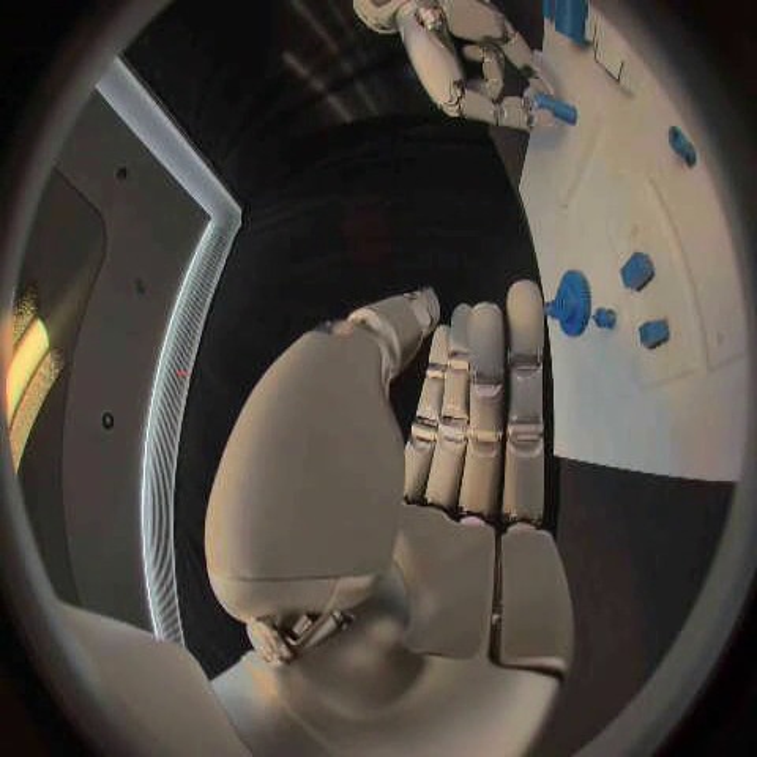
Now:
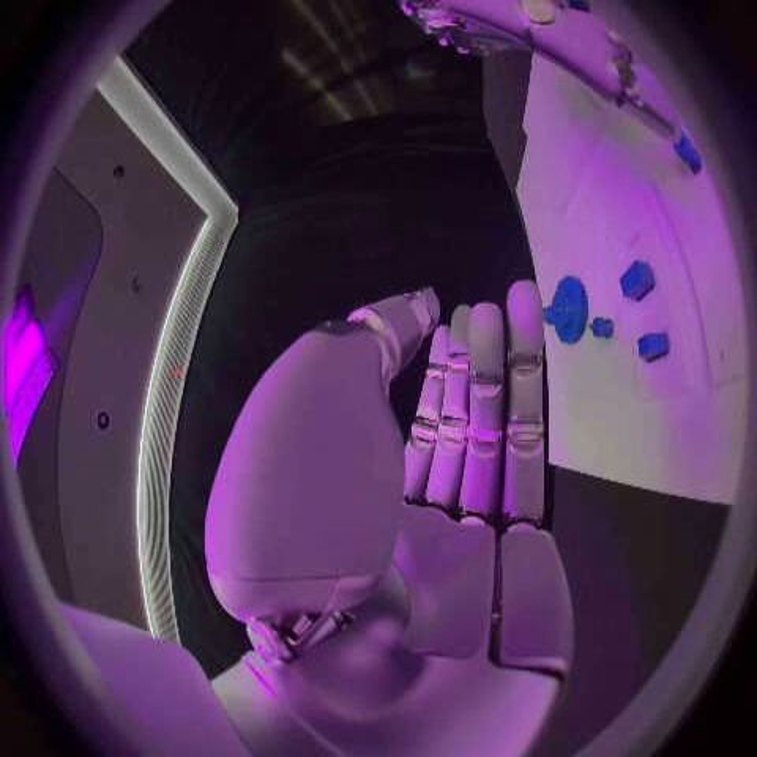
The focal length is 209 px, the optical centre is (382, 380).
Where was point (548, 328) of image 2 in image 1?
[552, 322]
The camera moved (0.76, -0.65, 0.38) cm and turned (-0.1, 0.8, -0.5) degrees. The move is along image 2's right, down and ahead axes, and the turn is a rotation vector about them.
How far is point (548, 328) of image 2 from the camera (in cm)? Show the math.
In image 1: (552, 322)
Lens distortion: too large to triangulate
Depth by eye ≈ 24.7 cm
